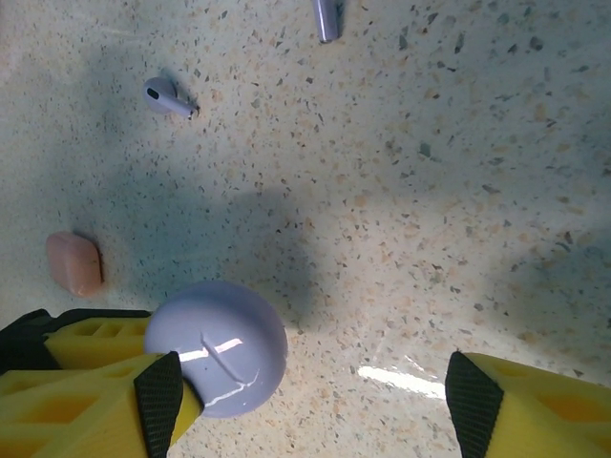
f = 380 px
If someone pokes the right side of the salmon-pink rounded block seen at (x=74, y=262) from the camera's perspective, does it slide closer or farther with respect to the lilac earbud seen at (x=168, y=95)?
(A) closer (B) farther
(B)
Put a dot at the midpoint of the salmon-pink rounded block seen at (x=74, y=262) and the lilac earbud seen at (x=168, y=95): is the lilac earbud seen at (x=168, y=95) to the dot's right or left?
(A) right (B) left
(A)
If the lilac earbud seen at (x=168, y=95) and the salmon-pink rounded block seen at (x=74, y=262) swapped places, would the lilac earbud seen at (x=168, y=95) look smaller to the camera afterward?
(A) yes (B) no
(A)
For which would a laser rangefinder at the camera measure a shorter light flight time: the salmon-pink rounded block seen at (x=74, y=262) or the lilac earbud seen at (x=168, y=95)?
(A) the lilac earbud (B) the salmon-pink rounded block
(A)
